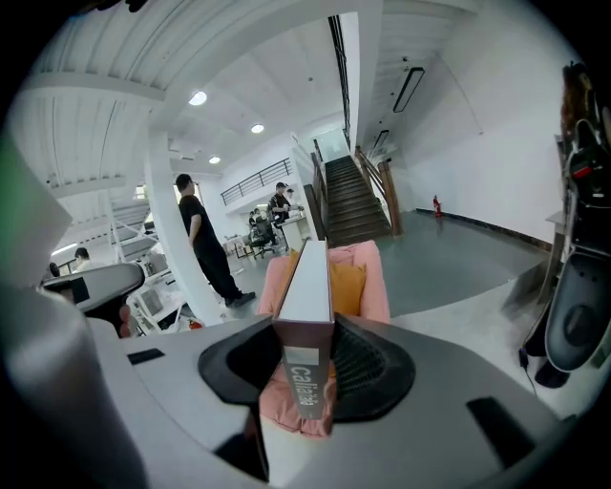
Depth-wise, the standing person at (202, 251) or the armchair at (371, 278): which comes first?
The armchair
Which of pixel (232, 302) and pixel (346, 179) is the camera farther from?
Pixel (346, 179)
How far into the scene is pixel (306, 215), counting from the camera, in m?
2.60 metres
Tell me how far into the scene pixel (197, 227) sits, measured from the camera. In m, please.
1.25 metres
